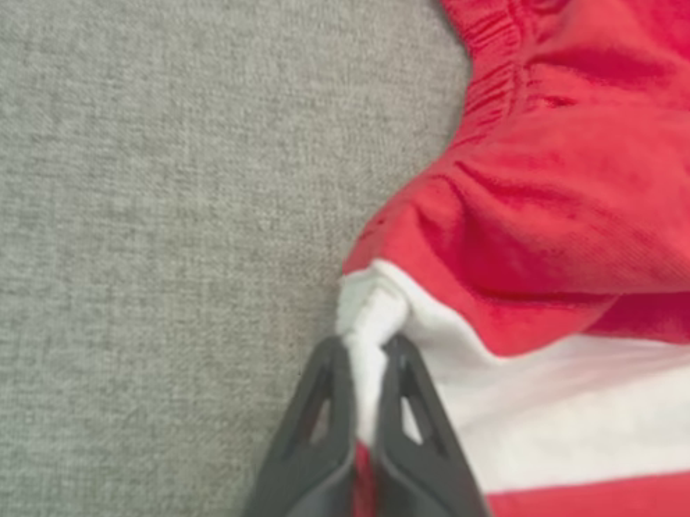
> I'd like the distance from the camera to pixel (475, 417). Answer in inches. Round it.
5 inches.
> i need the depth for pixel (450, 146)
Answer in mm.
150 millimetres.
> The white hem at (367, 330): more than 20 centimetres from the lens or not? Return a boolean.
False
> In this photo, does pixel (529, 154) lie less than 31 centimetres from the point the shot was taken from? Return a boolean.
True
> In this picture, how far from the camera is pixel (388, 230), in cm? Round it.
12 centimetres.
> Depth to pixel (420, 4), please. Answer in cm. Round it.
18 centimetres.
